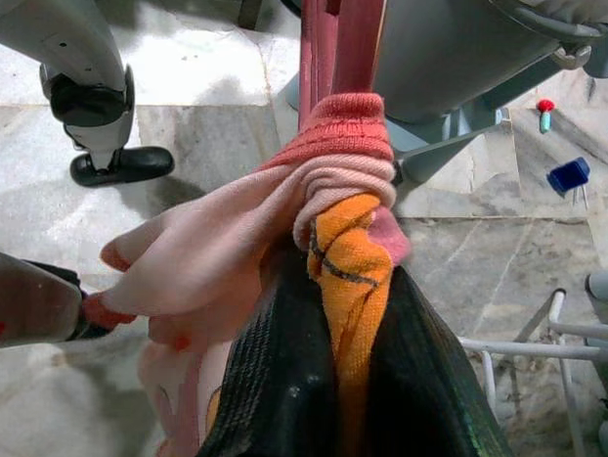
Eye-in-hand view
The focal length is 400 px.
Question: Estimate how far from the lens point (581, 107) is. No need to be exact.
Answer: 129 centimetres

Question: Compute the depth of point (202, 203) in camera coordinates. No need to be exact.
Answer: 10 centimetres

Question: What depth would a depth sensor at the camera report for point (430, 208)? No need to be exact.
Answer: 102 centimetres

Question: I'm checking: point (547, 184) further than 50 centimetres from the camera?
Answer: Yep

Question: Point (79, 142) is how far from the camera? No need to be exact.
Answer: 54 centimetres

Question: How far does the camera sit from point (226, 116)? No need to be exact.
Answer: 89 centimetres

